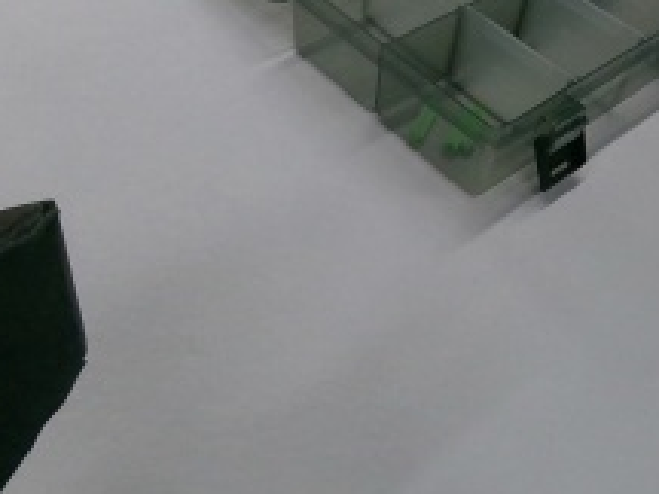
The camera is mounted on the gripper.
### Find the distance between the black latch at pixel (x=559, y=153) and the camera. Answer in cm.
Looks like 27.1 centimetres.

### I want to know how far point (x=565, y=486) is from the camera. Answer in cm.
Its depth is about 20.3 centimetres.

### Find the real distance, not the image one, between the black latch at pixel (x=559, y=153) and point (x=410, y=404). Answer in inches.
They're about 4.9 inches apart.

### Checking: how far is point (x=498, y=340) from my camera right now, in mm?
Its depth is about 235 millimetres.

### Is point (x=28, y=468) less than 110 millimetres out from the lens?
No.

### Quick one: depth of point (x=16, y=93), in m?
I'd say 0.307 metres.

